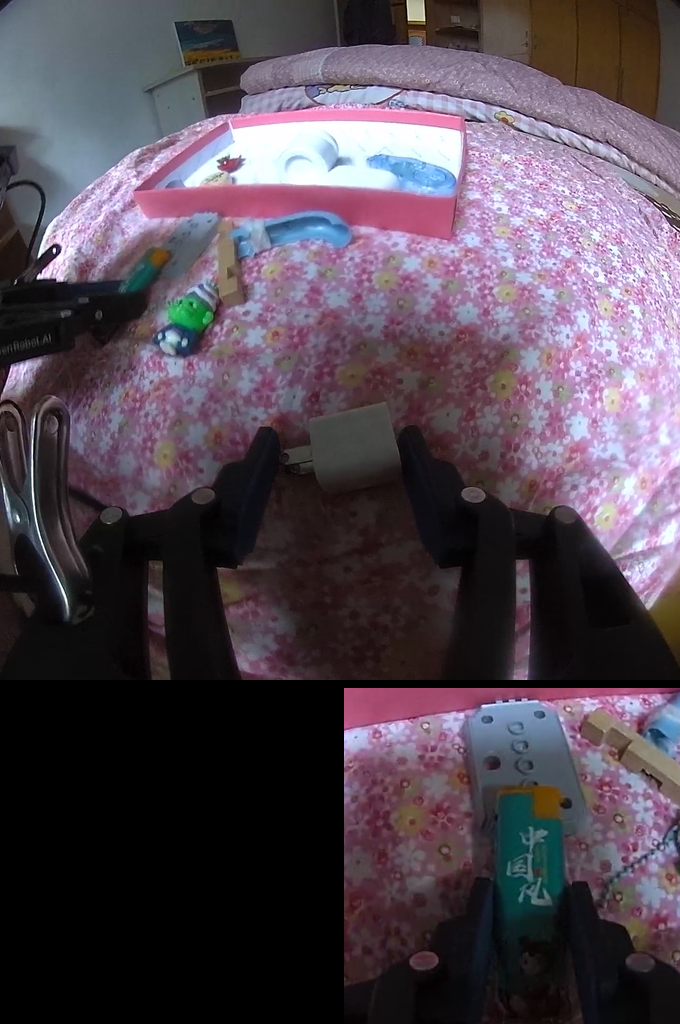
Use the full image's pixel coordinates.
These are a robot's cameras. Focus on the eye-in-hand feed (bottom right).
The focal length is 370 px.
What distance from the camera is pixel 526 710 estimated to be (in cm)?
15.5

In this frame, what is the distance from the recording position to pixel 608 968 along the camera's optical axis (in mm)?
84

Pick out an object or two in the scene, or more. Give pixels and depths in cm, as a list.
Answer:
- grey perforated plate [519,752]: 14.7 cm
- green lighter [528,861]: 11.9 cm

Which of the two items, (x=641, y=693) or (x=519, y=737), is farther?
(x=641, y=693)

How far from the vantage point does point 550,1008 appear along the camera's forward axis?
4.19 inches

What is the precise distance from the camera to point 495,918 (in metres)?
0.114

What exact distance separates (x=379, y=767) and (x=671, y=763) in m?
0.124

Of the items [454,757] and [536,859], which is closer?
[536,859]

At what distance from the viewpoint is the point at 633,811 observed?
0.146 m

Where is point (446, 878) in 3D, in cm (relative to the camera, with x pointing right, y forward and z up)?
(-2.3, 13.0, -0.8)

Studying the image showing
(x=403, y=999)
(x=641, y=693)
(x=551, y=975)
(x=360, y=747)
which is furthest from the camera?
(x=641, y=693)

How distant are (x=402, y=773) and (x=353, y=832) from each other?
33 millimetres

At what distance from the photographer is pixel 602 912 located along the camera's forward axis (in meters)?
0.129

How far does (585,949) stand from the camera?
0.091m

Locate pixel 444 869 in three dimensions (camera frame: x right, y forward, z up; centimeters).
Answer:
(-2.4, 13.1, -0.5)

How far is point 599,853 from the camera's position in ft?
0.452

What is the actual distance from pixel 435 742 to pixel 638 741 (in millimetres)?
88

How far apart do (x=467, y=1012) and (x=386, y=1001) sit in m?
0.017
